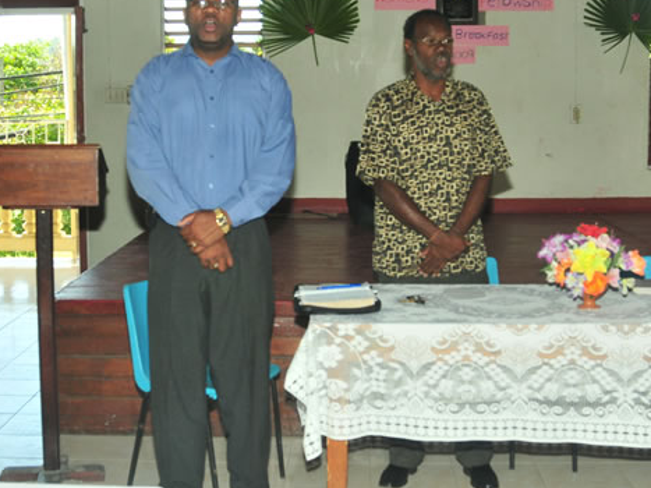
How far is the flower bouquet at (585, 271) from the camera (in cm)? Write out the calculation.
Edge pixels: (550, 236), (627, 293)
True size ~ 30.3 cm
Size in the image = sqrt((627 - 550)**2 + (293 - 236)**2) = 96 px
Focal length ~ 950 px
Distance = focal length * true size / size in the image = 950 * 30.3 / 96 = 299.8 cm
